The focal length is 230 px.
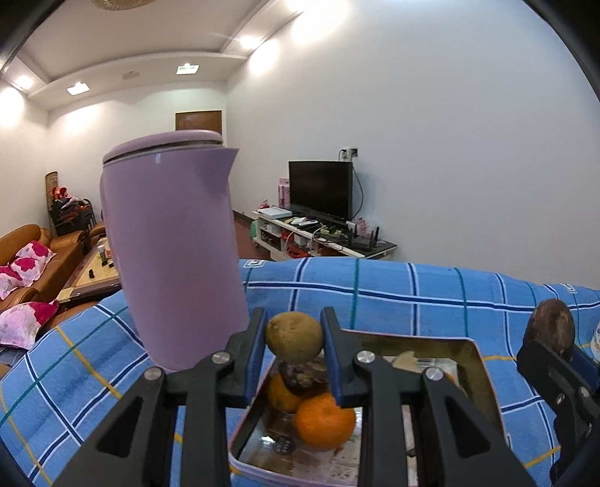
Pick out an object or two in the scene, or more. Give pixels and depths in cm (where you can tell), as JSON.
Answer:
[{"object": "tall lilac kettle", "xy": [173, 247], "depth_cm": 15.6}, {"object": "green-brown kiwi", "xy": [294, 337], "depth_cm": 9.9}, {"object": "pink tin tray", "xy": [484, 378]}]

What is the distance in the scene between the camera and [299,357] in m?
0.10

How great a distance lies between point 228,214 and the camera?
204 millimetres

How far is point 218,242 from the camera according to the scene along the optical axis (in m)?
0.19

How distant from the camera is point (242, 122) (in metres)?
3.10

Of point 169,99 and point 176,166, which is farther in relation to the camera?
point 169,99

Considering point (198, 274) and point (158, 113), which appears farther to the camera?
point (158, 113)

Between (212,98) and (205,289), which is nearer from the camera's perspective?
(205,289)

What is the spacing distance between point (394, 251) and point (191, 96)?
420.0 centimetres

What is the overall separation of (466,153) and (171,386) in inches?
57.41

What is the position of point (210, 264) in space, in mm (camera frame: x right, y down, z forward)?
(-69, 7, 182)

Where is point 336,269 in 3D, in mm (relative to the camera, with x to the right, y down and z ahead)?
(57, 18, 306)

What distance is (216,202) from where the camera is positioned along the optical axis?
0.578 ft

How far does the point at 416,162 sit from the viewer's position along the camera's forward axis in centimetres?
121.1

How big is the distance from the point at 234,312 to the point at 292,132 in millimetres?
2377

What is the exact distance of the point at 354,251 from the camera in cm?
137.5

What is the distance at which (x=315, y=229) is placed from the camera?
1.74 m

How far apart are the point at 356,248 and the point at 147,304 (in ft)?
4.40
